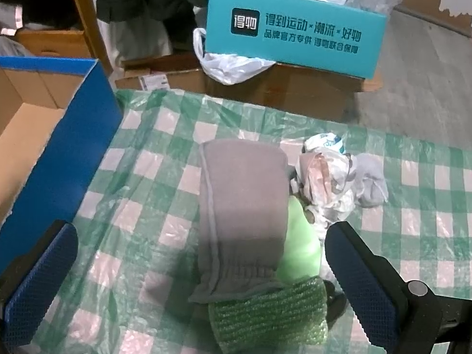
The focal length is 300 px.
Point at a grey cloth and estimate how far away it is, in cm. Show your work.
Pixel: (245, 186)
Edge pixels: (200, 219), (287, 225)
Size in the image = √((287 − 200)² + (225 − 219)²) = 87 px
Physical size ≈ 9.0 cm
Distance = focal length × physical size ÷ size in the image = 300 × 9.0 ÷ 87 = 31.0 cm
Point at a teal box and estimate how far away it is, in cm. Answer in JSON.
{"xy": [250, 22], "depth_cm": 51.9}
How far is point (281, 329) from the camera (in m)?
0.221
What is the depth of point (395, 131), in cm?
82.1
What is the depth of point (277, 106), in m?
0.679
